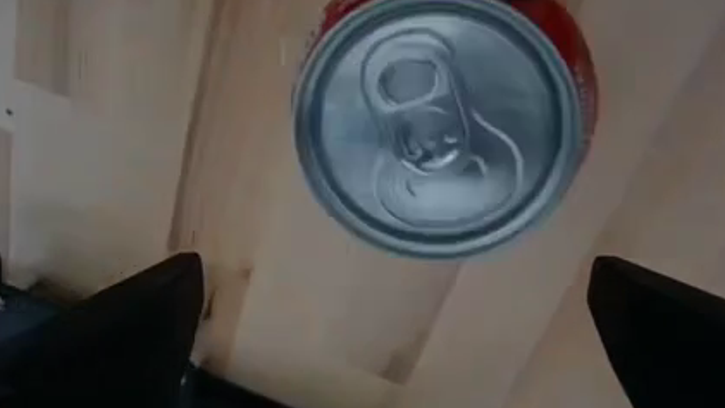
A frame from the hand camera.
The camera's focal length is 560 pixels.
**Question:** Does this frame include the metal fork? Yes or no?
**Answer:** No

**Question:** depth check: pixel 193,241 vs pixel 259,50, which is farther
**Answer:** Pixel 193,241

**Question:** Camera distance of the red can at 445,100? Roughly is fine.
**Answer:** 10 centimetres

